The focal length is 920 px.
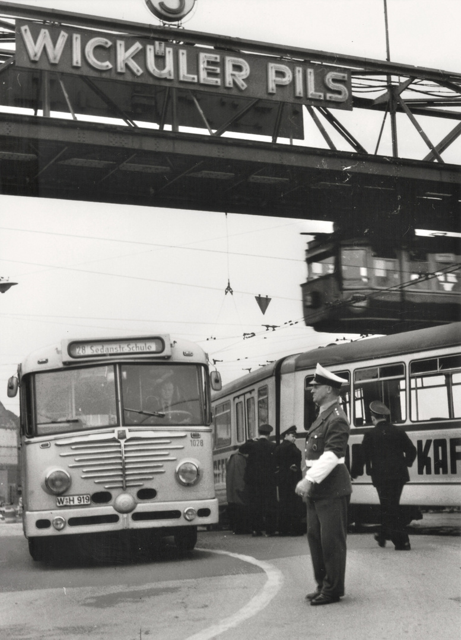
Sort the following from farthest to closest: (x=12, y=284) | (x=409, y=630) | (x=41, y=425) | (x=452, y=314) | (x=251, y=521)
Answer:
(x=452, y=314) → (x=12, y=284) → (x=251, y=521) → (x=41, y=425) → (x=409, y=630)

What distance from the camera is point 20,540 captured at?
15867 millimetres

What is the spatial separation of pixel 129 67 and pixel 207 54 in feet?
4.41

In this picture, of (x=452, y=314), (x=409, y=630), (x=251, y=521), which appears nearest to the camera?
(x=409, y=630)

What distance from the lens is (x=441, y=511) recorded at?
13820mm

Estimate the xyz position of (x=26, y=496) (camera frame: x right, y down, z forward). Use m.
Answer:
(-2.28, 1.98, 10.34)

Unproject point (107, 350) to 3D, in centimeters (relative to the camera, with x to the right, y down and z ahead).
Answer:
(-142, 35, 1066)

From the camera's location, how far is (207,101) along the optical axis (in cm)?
1709

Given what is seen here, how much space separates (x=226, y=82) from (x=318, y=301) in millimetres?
9845

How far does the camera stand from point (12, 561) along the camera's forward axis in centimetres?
1151

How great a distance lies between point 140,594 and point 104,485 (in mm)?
2628

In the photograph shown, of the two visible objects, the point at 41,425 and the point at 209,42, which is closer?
the point at 41,425

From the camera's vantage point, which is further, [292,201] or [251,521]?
[292,201]

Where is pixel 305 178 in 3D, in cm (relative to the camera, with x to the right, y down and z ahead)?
(137, -260, 1692)

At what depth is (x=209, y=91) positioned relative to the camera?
1503cm

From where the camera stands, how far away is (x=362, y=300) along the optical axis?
23.2 meters

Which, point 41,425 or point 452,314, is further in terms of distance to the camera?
point 452,314

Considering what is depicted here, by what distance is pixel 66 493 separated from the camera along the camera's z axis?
33.4 feet

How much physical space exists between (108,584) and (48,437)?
236 cm

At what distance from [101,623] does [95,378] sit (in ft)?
14.5

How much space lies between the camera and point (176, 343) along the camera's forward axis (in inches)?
430

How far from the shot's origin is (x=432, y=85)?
1778 cm

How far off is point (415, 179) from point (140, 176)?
5.08m
